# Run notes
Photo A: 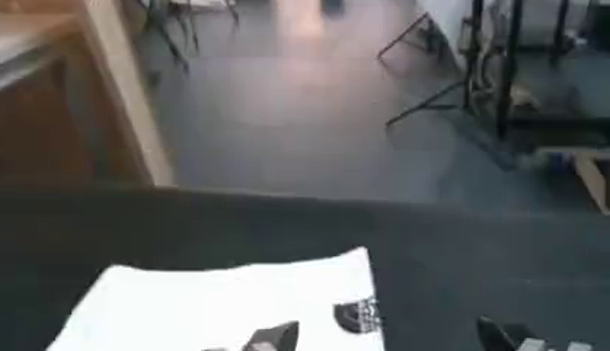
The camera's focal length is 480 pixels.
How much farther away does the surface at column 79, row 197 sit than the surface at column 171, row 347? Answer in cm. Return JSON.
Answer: {"value_cm": 15.7}
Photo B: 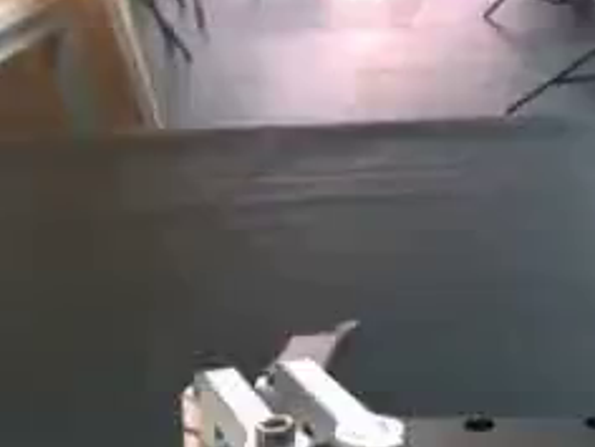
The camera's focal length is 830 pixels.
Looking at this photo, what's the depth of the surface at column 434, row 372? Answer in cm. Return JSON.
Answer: {"value_cm": 36.4}
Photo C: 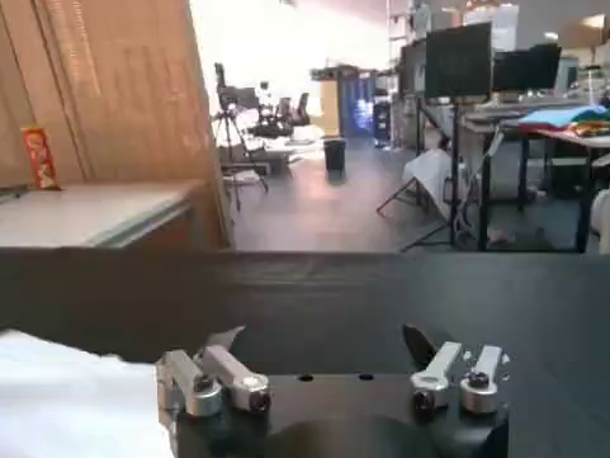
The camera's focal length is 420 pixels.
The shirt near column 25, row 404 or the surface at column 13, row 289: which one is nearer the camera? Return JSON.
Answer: {"value": "shirt near column 25, row 404"}
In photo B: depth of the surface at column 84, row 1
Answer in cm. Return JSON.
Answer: {"value_cm": 129.5}
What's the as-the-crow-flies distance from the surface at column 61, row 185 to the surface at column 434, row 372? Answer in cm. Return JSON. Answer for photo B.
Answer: {"value_cm": 34.8}
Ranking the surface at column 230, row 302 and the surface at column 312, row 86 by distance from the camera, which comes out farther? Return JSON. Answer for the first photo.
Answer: {"value": "surface at column 312, row 86"}
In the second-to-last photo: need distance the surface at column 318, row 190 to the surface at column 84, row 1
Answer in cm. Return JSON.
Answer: {"value_cm": 88.7}
